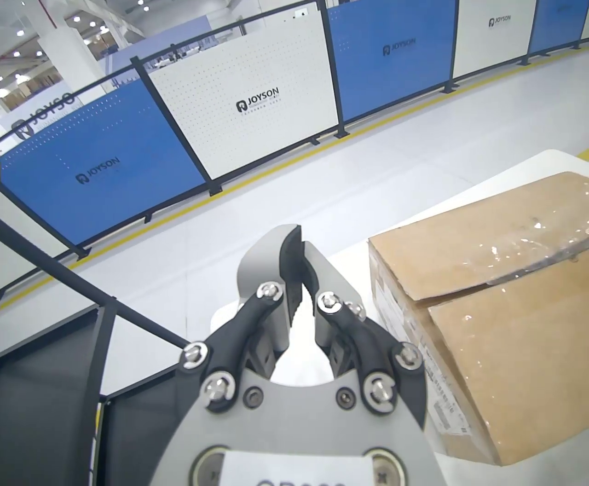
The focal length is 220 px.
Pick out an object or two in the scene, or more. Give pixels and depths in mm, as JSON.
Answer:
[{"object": "box", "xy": [497, 294], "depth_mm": 183}]

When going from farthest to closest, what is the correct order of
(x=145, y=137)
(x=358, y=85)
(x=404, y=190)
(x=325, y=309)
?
(x=358, y=85) → (x=145, y=137) → (x=404, y=190) → (x=325, y=309)

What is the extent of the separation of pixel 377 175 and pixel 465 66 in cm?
212.1

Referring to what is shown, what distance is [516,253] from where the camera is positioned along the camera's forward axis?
8.20 inches

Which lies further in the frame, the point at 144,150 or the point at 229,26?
the point at 144,150

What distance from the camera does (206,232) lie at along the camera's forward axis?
1782 mm

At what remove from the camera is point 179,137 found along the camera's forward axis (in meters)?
1.856

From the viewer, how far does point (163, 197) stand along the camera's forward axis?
83.01 inches

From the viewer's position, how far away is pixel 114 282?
1.660 metres

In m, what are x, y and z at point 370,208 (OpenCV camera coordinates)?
(0.464, -0.229, 1.463)

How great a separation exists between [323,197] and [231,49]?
53.04 inches

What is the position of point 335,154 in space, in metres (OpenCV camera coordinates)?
(0.338, -0.852, 2.101)

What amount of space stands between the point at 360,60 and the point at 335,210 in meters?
1.574

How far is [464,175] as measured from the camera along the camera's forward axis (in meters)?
1.448

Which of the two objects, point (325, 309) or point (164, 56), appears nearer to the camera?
point (325, 309)

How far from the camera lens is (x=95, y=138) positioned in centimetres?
165.1

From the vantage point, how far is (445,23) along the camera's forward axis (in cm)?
197.9

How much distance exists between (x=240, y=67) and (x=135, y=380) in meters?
2.241
